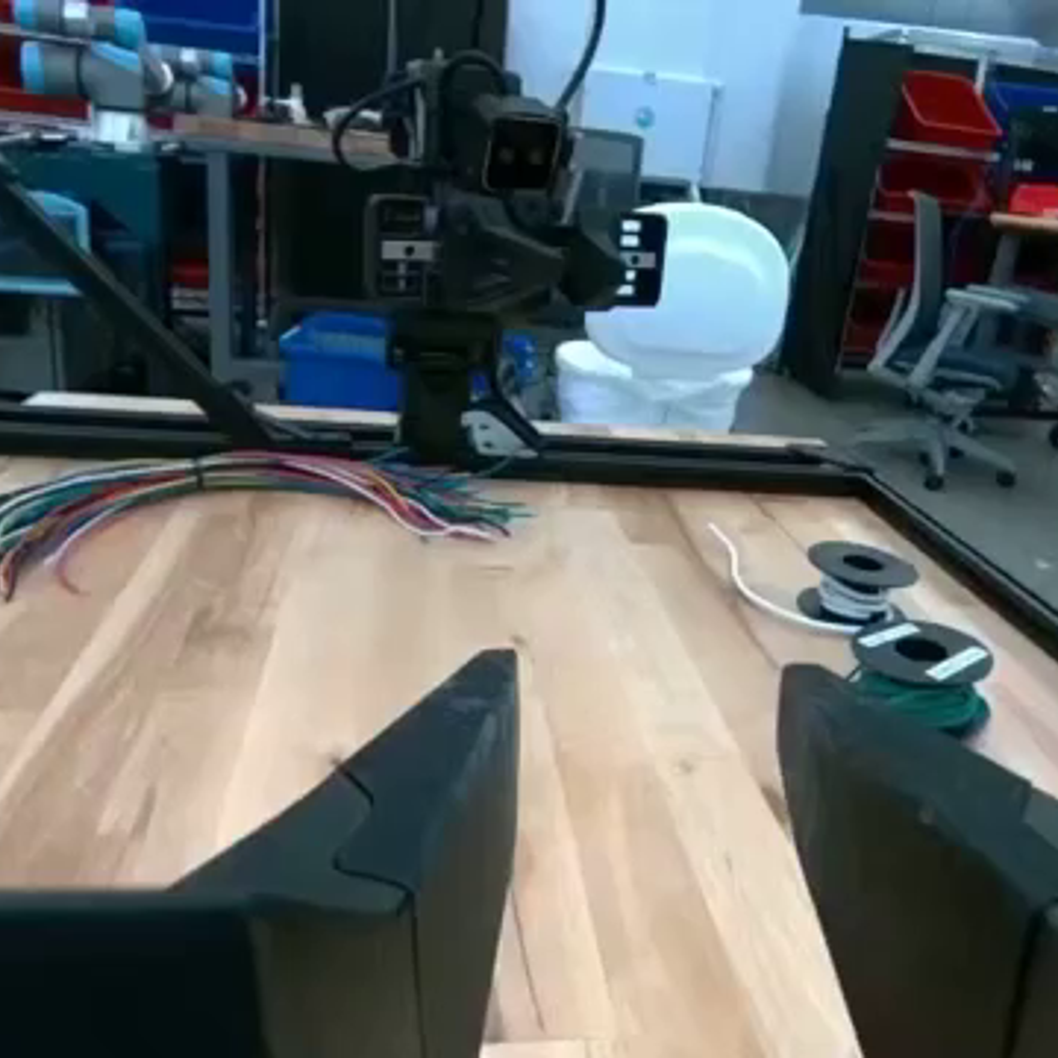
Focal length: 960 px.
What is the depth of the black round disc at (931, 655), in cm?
44.9
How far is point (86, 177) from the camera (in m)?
2.296
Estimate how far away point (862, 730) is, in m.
0.085
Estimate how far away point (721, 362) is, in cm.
206.4
